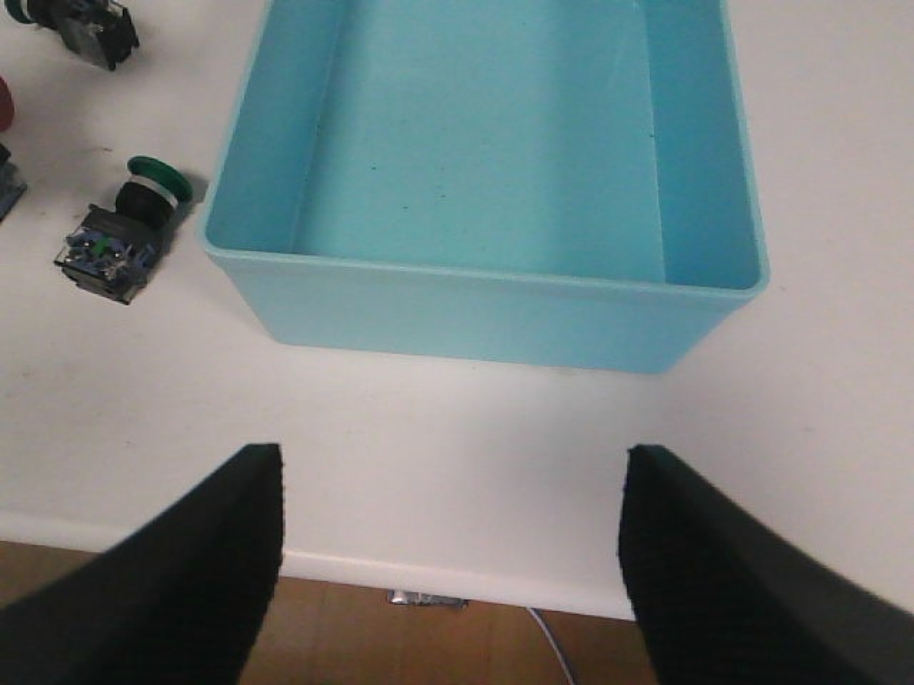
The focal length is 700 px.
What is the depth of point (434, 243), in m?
0.409
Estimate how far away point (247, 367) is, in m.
0.376
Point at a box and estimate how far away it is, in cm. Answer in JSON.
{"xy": [477, 179], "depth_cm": 43.1}
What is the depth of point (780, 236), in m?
0.427
